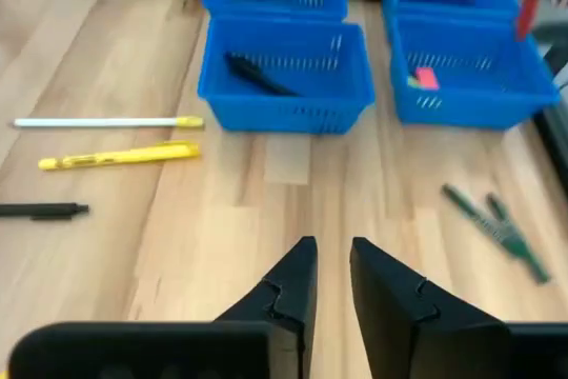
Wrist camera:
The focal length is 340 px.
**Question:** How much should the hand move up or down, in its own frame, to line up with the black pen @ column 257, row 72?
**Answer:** 48 mm up.

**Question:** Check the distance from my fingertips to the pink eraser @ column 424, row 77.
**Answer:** 343 mm.

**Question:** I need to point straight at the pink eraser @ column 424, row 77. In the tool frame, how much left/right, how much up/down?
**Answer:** 126 mm right; 42 mm up.

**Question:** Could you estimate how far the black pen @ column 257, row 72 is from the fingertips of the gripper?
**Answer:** 292 mm.

